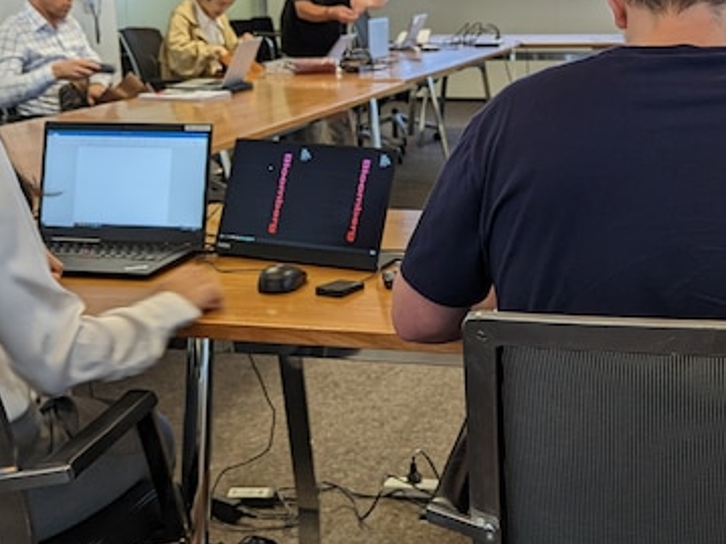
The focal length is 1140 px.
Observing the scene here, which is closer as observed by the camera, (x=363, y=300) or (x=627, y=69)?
(x=627, y=69)

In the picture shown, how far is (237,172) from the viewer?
223 cm

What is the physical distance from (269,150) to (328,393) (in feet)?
4.38

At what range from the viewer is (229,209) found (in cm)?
223

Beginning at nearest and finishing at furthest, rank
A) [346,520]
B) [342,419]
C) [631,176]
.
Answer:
[631,176]
[346,520]
[342,419]

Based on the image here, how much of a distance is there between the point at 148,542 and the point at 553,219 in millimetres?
838

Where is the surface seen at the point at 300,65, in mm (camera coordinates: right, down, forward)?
(-305, -1020, 5678)

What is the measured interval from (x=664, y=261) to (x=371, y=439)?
1.98 meters

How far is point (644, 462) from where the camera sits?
1.01m

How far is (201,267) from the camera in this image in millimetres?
2128

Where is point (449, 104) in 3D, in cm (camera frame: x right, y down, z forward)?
(81, -154, 1045)

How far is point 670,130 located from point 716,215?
3.9 inches

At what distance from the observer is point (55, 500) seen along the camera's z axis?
154 centimetres

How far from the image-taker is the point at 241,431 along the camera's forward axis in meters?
3.17

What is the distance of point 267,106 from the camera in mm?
4333

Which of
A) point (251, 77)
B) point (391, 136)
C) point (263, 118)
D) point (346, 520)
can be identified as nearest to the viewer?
point (346, 520)

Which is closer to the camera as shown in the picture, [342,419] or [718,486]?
[718,486]

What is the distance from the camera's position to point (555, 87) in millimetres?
1247

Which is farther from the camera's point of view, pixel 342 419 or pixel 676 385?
pixel 342 419

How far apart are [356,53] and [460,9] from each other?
488 cm

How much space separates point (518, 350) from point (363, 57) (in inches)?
196

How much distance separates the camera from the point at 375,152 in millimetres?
2099

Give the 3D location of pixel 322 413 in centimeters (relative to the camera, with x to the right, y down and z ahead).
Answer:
(-11, 40, 327)
